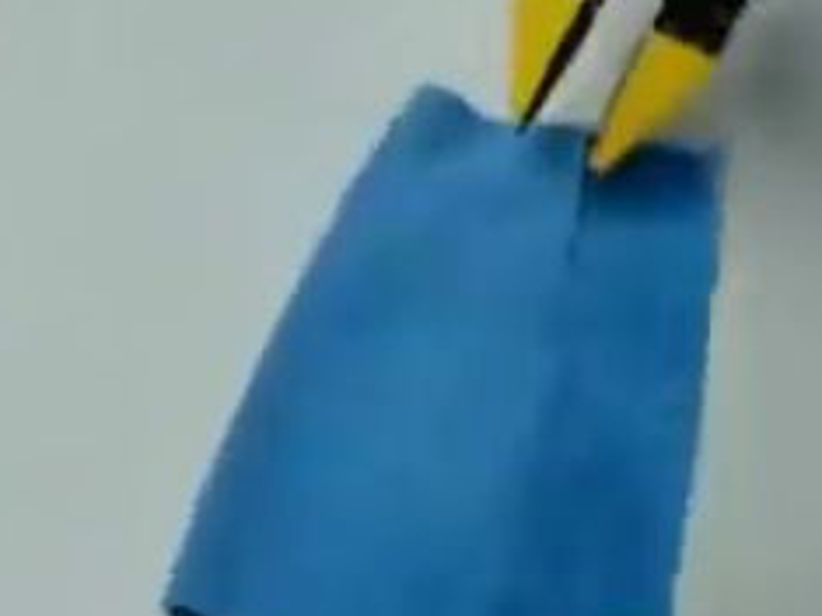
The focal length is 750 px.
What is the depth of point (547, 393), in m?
0.180
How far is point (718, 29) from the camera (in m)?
0.188
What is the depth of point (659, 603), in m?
0.143
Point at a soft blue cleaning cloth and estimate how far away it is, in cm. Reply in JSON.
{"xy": [449, 484], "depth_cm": 16.6}
